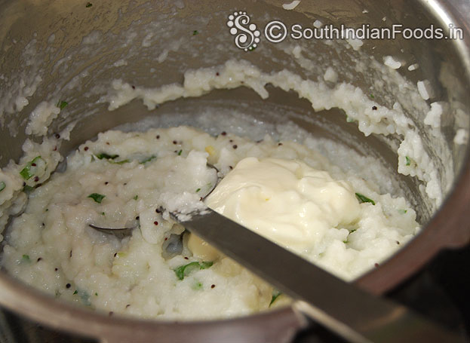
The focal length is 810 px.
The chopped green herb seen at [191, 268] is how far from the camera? It's about 343 mm away.
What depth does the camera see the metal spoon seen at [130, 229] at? Roughly 356 mm from the viewpoint.
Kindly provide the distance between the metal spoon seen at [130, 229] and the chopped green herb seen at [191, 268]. Close to 34 mm.
